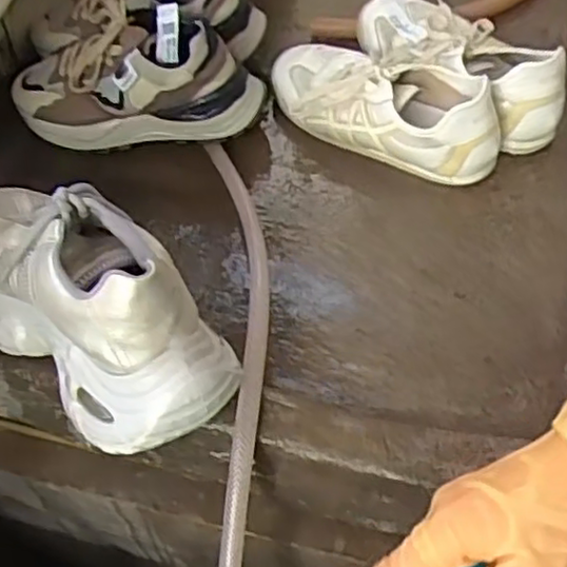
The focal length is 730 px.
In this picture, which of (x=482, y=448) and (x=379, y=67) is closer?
(x=482, y=448)

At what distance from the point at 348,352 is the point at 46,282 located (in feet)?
0.754

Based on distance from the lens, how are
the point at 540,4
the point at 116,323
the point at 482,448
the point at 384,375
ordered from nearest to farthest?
1. the point at 116,323
2. the point at 482,448
3. the point at 384,375
4. the point at 540,4

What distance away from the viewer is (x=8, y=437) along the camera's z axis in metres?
0.635

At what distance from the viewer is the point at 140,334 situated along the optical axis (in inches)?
17.28

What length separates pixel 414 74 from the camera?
2.221 feet

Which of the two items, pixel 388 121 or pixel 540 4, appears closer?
pixel 388 121

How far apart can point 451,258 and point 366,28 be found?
289 millimetres

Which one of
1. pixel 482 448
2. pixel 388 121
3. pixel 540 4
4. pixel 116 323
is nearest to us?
pixel 116 323

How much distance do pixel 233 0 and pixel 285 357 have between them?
1.260 ft

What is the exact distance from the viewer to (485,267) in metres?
0.606

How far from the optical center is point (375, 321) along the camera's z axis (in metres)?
0.579

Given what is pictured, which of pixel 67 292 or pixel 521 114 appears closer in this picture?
pixel 67 292

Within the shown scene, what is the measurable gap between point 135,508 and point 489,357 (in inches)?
12.45

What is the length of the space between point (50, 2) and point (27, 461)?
0.511 metres

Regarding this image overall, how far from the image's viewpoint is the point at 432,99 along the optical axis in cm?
69.5

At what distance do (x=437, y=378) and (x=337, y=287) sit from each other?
11.9cm

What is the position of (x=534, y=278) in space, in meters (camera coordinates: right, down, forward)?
(0.202, -0.004, 0.597)

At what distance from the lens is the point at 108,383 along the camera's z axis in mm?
461

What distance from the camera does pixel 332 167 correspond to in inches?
28.01

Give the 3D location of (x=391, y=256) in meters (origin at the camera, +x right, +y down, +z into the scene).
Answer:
(0.091, -0.023, 0.623)

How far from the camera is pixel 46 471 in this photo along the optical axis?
2.044ft

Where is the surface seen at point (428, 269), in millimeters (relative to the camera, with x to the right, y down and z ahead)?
(119, -12, 606)
